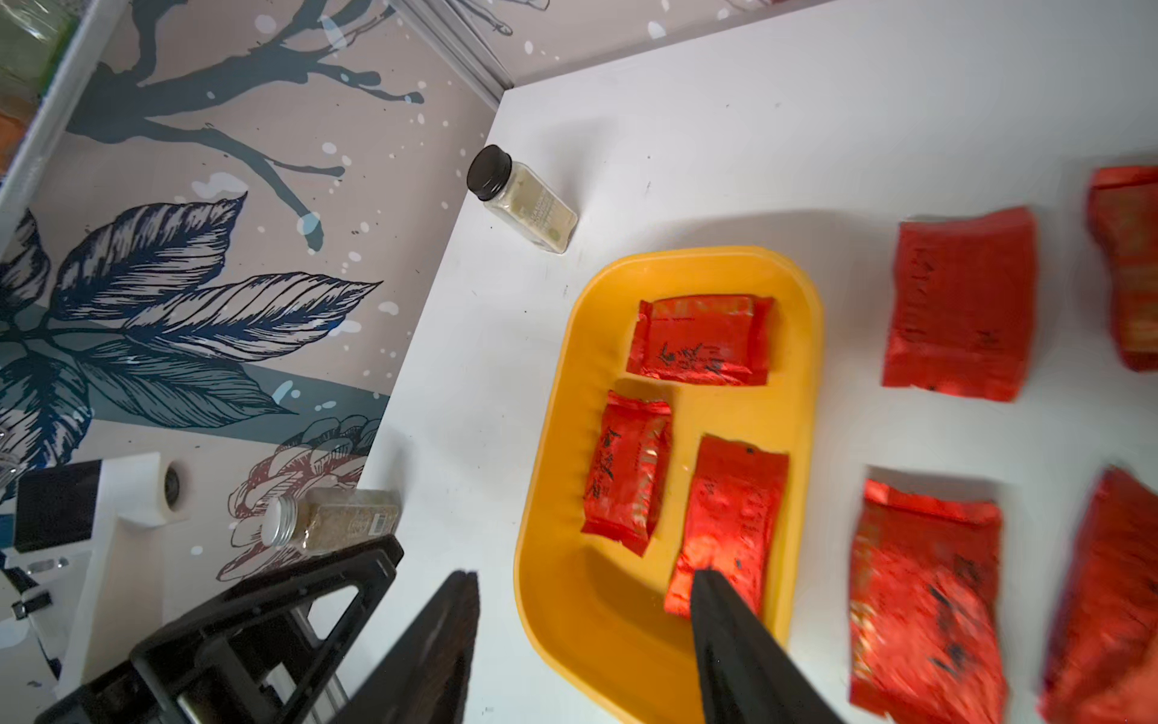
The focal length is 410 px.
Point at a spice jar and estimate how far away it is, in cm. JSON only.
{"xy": [512, 192], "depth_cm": 34.5}
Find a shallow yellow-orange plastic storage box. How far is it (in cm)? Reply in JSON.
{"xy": [588, 592], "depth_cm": 29.2}
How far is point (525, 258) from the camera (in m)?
0.443
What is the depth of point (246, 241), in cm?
44.3
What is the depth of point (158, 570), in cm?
17.9
